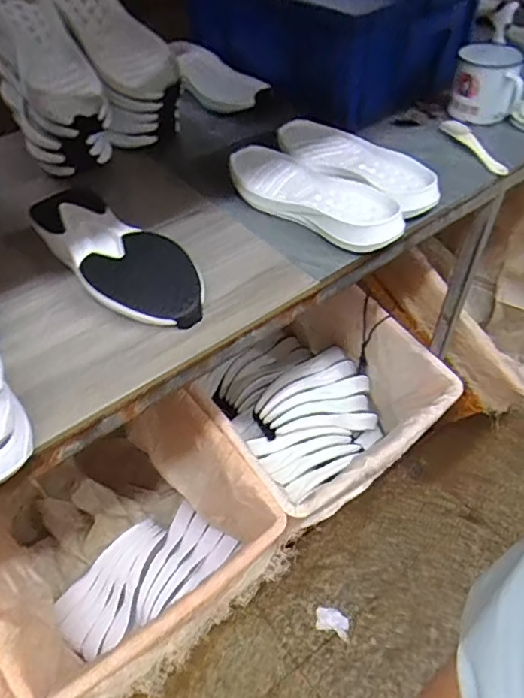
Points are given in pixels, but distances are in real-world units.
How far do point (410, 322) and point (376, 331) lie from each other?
0.140 meters

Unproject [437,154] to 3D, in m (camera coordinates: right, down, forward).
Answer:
(0.278, -0.309, 0.844)

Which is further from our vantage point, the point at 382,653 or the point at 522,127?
the point at 382,653

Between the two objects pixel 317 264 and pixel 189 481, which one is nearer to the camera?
pixel 317 264

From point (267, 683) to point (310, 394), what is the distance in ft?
2.145

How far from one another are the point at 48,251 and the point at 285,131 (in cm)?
40.1

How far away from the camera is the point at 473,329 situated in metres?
1.134

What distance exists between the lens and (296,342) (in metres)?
1.500

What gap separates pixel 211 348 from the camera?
58.5 centimetres

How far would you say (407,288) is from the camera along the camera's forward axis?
124.3 cm

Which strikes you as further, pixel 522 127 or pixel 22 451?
pixel 522 127

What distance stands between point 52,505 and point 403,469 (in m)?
0.950

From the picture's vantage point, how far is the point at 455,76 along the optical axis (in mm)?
845

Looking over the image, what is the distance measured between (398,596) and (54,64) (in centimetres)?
131.7

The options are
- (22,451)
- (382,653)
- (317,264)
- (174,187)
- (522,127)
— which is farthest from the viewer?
(382,653)

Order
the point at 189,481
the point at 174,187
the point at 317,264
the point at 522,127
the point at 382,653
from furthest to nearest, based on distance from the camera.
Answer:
the point at 382,653 > the point at 189,481 > the point at 522,127 > the point at 174,187 > the point at 317,264

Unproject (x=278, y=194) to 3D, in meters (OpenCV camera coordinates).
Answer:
(0.023, -0.213, 0.732)

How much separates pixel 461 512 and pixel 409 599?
296mm

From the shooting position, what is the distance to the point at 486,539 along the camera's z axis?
1401 mm

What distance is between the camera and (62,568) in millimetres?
1153

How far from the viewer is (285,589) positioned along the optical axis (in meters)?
1.313

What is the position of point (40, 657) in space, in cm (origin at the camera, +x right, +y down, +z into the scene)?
(-33.5, 46.9, 80.3)

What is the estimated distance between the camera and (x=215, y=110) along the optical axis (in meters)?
0.933
